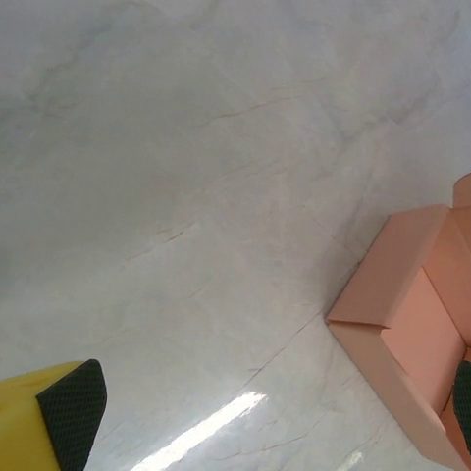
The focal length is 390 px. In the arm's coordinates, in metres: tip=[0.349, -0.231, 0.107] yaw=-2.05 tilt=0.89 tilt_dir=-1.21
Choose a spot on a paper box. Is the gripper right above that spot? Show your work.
Paper box: pixel (448, 295)
Going straight down, the gripper lands at: (143, 349)
Error right in the image ≈ 0.235 m
Error up in the image ≈ 0.022 m
Image right, in the arm's axes = (cos(yaw), sin(yaw)) = (cos(-2.05), sin(-2.05)) = (-0.461, -0.887)
Image up, in the arm's axes = (-sin(yaw), cos(yaw)) = (0.887, -0.461)
Move = error right * image right + error up * image up = 0.235 * (-0.461, -0.887) + 0.022 * (0.887, -0.461) = (-0.089, -0.219) m
New position = tip + move = (0.349, -0.231) + (-0.089, -0.219) = (0.260, -0.450) m
Length of the move = sqrt((-0.089)^2 + (-0.219)^2) = 0.236 m
Lined up (within 0.02 m)? 0.236 >= 0.02, so no
